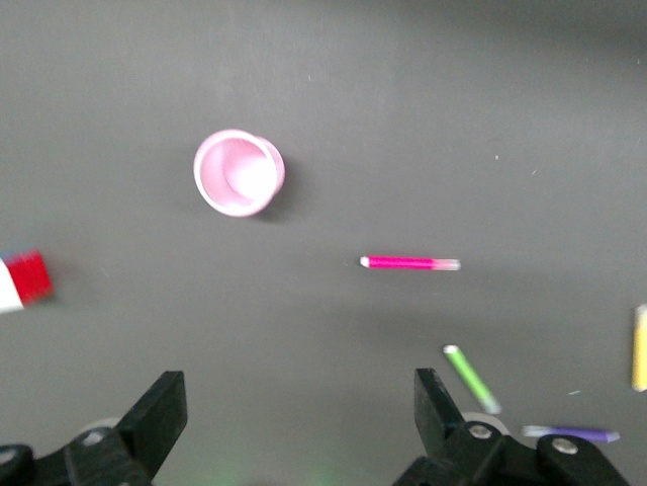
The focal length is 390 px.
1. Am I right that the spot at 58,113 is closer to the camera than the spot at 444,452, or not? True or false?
false
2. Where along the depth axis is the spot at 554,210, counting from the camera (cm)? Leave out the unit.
52.5
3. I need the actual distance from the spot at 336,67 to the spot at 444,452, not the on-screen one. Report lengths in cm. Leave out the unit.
48.1
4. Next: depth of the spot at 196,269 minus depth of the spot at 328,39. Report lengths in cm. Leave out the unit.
7.8
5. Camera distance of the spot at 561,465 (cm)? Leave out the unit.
9.0
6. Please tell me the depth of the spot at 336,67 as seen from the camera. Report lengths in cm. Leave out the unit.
49.1
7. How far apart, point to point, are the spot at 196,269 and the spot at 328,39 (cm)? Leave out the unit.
35.4
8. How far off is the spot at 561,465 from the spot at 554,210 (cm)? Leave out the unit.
51.4
